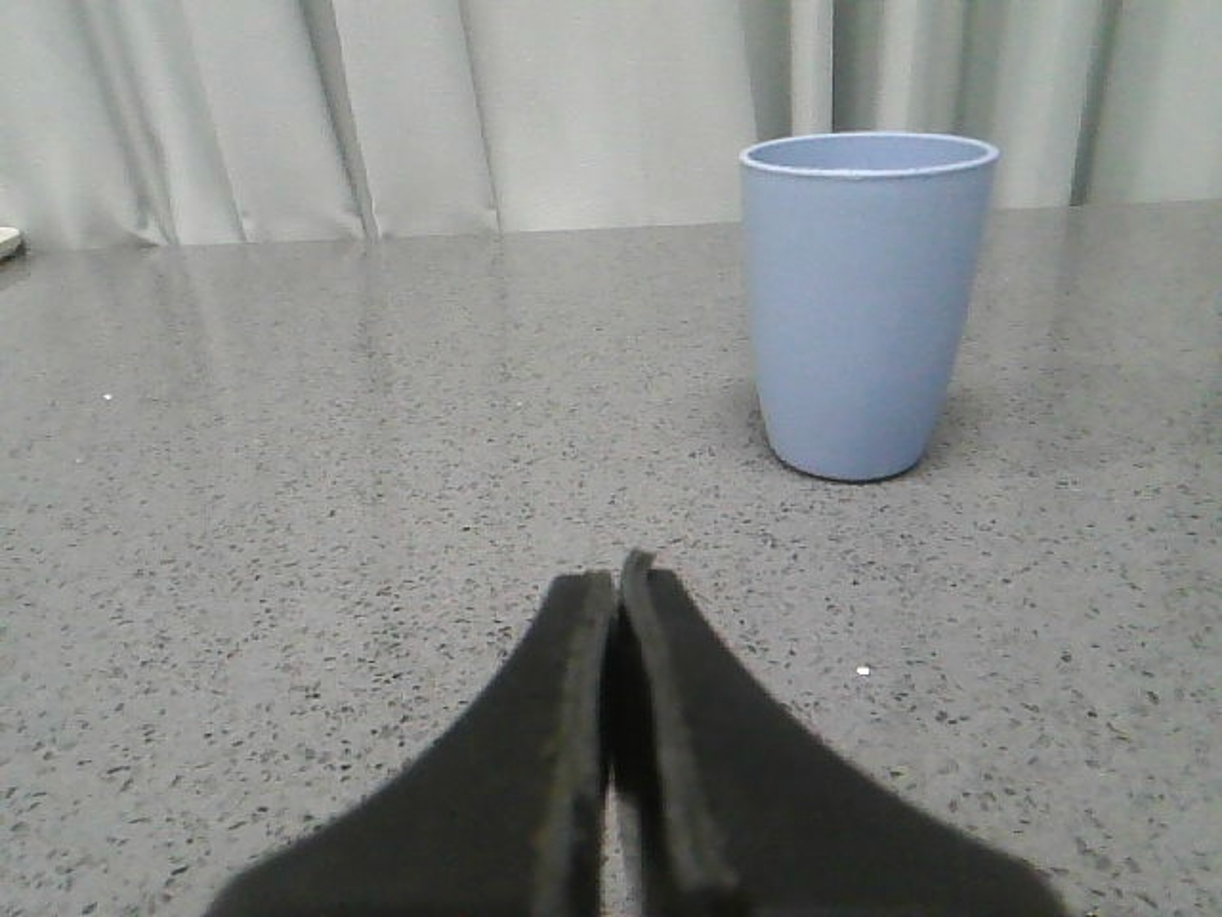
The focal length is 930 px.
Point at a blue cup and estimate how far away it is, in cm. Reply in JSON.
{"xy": [869, 304], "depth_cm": 27.9}
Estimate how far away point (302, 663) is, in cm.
24.2
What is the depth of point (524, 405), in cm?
38.7
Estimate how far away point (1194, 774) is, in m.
0.196
